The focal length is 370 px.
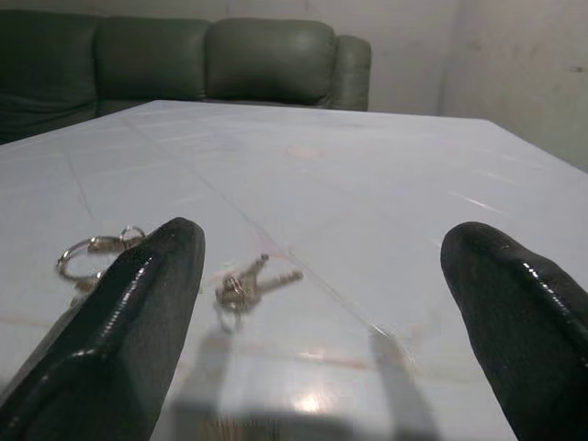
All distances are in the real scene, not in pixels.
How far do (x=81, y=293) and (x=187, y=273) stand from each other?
163 mm

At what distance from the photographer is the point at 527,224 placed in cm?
33.8

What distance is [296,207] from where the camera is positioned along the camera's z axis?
1.136 ft

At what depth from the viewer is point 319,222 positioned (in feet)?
1.04

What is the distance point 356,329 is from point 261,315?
0.172 feet

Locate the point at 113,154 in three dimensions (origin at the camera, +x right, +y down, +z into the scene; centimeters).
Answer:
(-22.2, -7.5, 46.4)

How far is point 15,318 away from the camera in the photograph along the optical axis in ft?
0.64

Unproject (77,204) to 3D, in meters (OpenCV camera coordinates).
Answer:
(-0.186, -0.010, 0.324)

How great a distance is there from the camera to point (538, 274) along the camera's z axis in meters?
0.07

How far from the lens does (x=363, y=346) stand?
7.49 inches

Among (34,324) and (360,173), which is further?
(360,173)

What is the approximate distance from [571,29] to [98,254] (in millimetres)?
1068

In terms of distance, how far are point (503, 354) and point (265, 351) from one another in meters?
0.13

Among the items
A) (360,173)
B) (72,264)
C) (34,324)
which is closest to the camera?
(34,324)

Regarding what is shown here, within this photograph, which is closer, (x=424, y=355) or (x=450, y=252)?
(x=450, y=252)

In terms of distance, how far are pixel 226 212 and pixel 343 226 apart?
0.330 ft

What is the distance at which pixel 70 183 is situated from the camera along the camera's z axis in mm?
369

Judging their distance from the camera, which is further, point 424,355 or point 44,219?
point 44,219

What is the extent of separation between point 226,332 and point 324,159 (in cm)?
33.6

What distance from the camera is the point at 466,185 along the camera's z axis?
42.9 cm

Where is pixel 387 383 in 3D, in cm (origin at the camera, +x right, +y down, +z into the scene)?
(4.3, 7.6, 17.0)

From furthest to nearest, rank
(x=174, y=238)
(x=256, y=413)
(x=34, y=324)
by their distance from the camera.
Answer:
(x=34, y=324), (x=256, y=413), (x=174, y=238)

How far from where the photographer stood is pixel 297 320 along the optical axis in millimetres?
205
